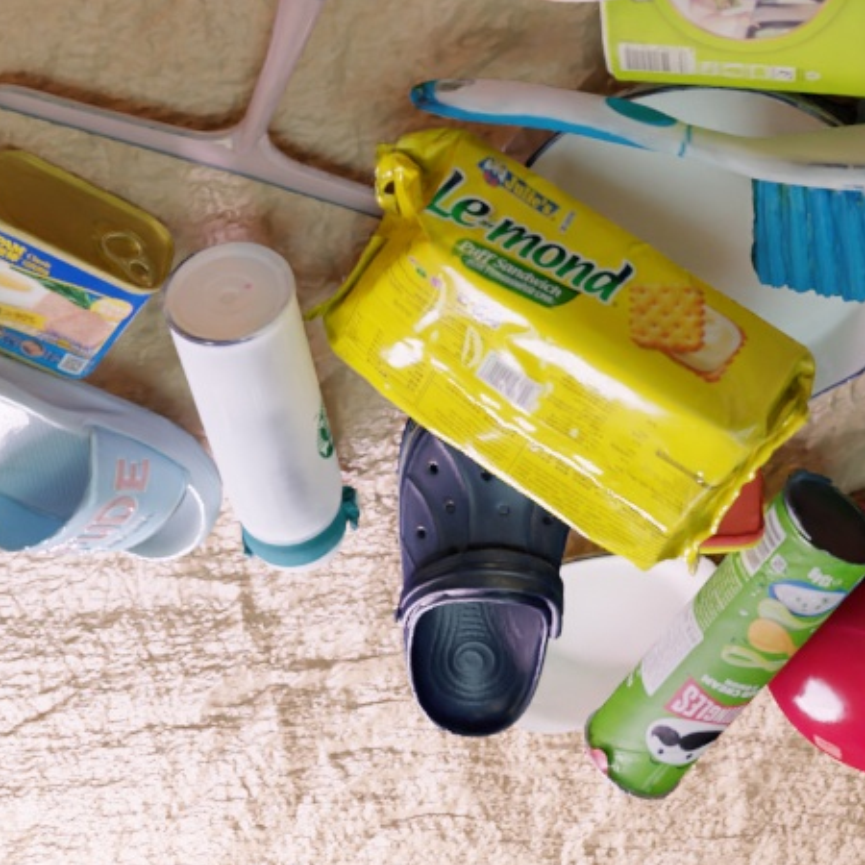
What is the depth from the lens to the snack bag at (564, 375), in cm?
87.0
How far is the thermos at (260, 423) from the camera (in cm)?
95.4
